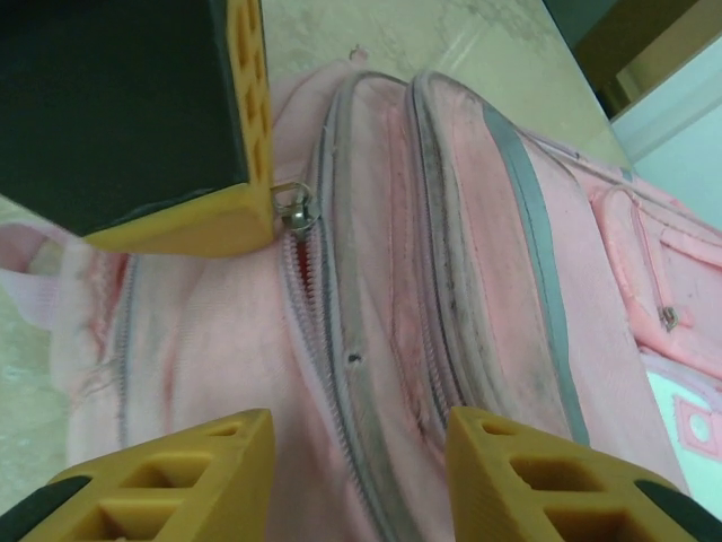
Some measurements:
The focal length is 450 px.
(1) How far in the gripper's pointing direction does the pale strap lie beyond the fingertips, in centimetres?
Solution: About 10.5 centimetres, forward only.
(2) what sideways move puts the gripper in line with the pale strap, in centimetres?
Solution: Estimate: 15.1 centimetres to the left.
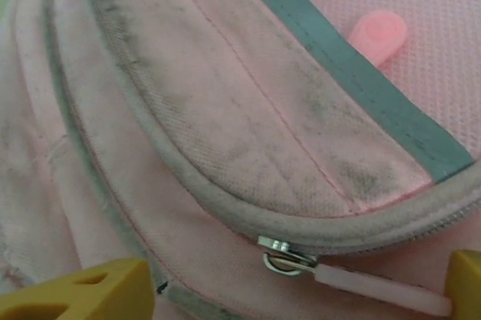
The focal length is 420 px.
(3) How far in the gripper's pointing direction does the bag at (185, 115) lie beyond the fingertips, in centimetres?
Solution: About 2.6 centimetres, forward only.
(4) what sideways move puts the gripper in line with the bag, in centimetres?
Solution: Estimate: 2.8 centimetres to the left.
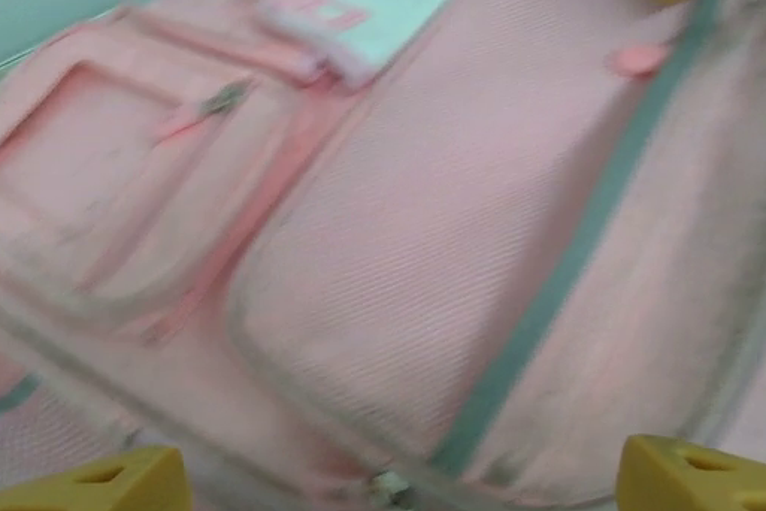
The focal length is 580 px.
(5) How far in the gripper's pointing direction does the bag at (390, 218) lie beyond the fingertips, in centimetres?
Solution: About 10.9 centimetres, forward only.
(6) what sideways move puts the gripper in line with the bag, in centimetres?
Solution: Estimate: 0.2 centimetres to the left.
